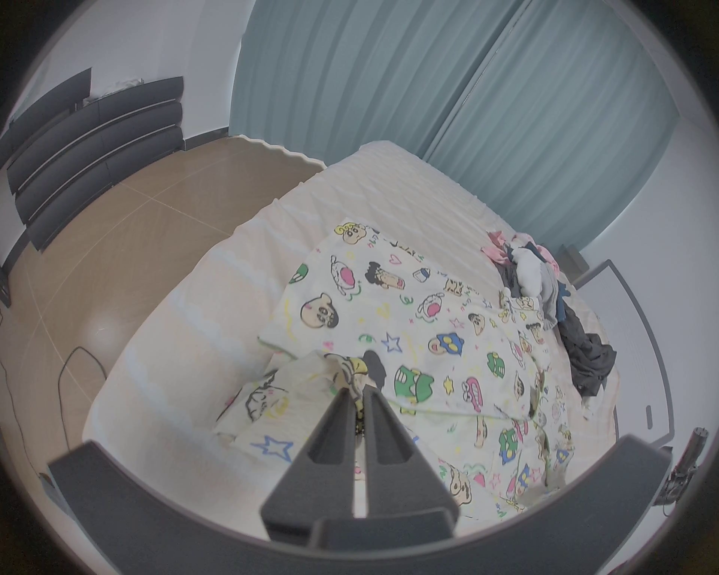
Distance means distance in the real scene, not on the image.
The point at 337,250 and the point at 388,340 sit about 14.4 cm from each other.
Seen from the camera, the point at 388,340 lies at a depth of 21.5 cm.
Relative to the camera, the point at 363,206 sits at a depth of 38.5 cm.
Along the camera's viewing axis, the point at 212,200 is 79.4 cm out.
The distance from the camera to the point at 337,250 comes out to 27.7 cm.
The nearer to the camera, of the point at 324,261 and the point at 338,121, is the point at 324,261.
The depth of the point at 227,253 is 21.2 cm.
